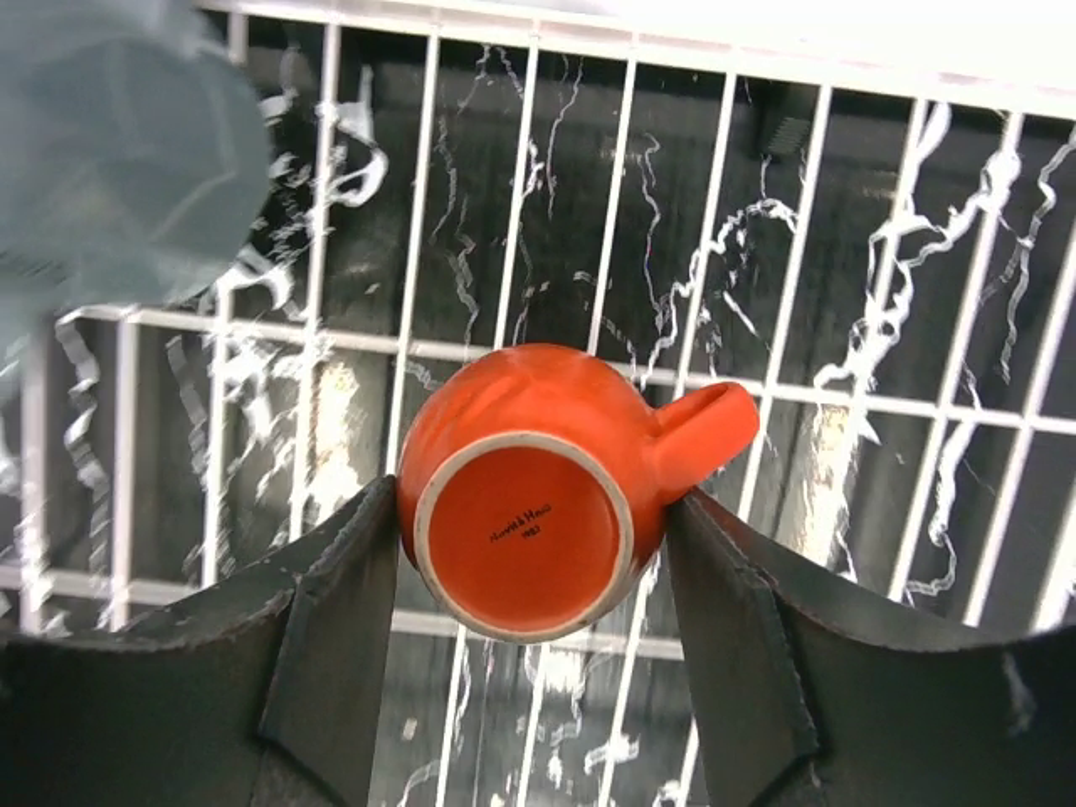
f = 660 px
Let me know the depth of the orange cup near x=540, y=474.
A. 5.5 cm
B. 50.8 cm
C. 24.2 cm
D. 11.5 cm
D. 11.5 cm
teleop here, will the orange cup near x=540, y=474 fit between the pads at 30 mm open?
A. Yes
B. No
B. No
